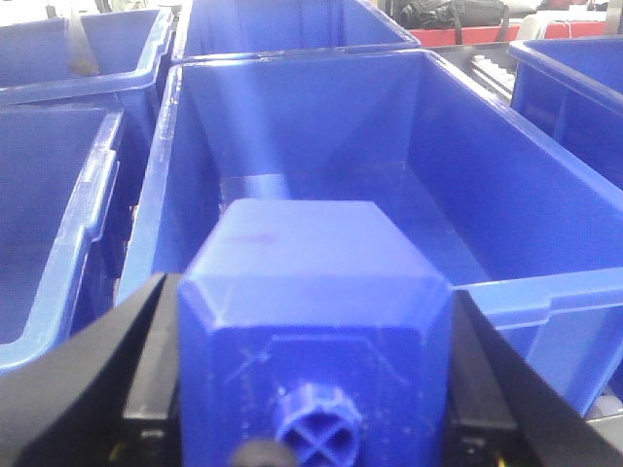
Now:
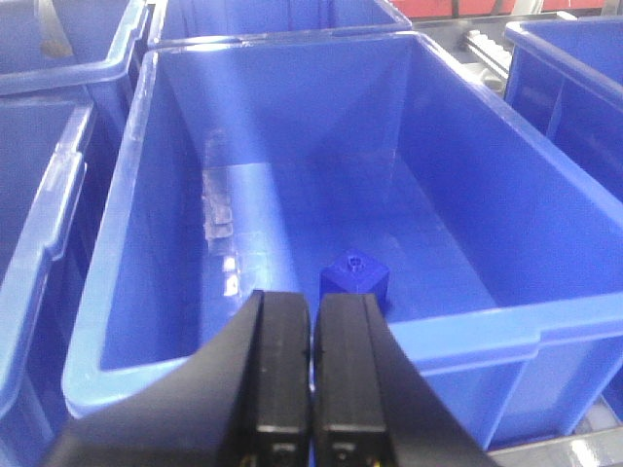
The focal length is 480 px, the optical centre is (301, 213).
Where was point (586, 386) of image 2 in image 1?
[596, 365]
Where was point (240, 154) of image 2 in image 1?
[257, 164]
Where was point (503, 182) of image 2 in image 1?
[511, 182]
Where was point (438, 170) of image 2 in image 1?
[448, 177]
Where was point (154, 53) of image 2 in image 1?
[178, 67]
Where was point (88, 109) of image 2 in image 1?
[119, 114]
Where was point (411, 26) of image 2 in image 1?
[419, 45]
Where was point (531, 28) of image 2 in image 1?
[535, 46]
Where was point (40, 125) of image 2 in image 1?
[73, 130]
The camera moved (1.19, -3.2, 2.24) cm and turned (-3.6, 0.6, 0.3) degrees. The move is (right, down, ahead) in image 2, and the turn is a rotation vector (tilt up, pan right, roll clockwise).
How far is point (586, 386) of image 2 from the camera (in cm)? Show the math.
Match in image 1: (596, 365)
Lens distortion: small
Without the rotation = (596, 365) rotated by (3.6, -0.6, -0.3) degrees = (585, 330)
Disparity in y = 330 - 386 = -56 px
Pixels from centre = 330 - 213 = 117 px
Depth = (focal length * move down - pixels from centre * move ahead) / disparity = (480 * (-3.2) - 117 * 2.24) / (-56) = (-1536 - 262.08) / (-56) = -1798.08 / (-56) = 32.1 cm
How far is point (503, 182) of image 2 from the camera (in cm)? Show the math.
Match in image 1: (511, 182)
Lens distortion: small
Without the rotation = (511, 182) rotated by (3.6, -0.6, -0.3) degrees = (506, 151)
Disparity in y = 151 - 182 = -31 px
Pixels from centre = 151 - 213 = -62 px
Depth = (focal length * move down - pixels from centre * move ahead) / disparity = (480 * (-3.2) - (-62) * 2.24) / (-31) = (-1536 - (-138.88)) / (-31) = -1397.12 / (-31) = 45.1 cm
